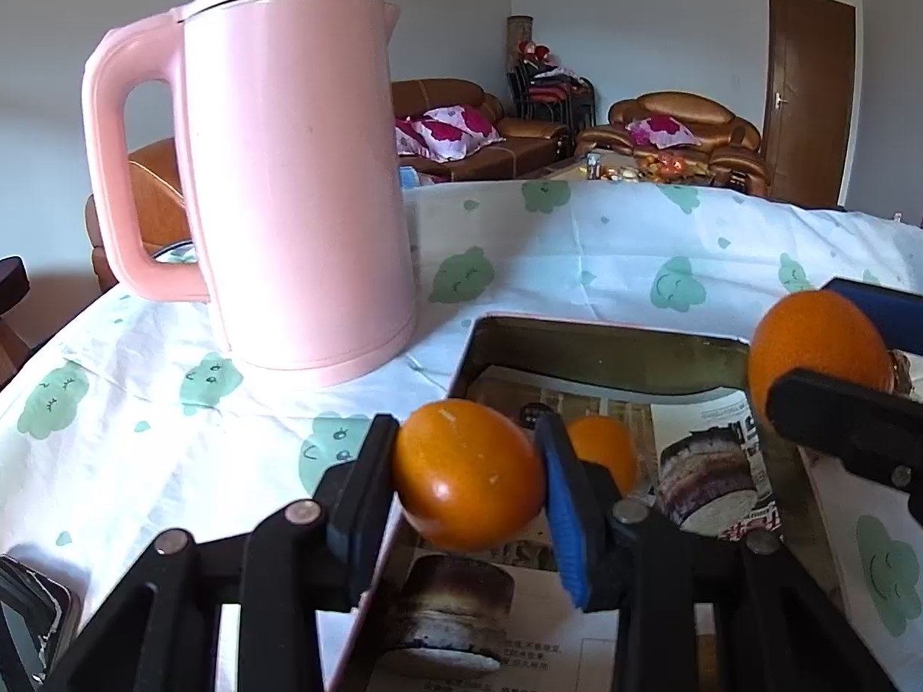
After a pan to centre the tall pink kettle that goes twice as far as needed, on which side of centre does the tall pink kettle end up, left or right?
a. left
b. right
b. right
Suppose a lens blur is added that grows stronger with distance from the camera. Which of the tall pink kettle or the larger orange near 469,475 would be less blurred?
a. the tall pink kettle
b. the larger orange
b. the larger orange
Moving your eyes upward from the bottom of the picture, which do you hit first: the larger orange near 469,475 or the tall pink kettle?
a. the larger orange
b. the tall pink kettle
a. the larger orange
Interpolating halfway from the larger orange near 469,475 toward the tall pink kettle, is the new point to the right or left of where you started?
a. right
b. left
b. left
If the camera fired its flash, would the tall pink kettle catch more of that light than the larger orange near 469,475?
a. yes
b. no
b. no
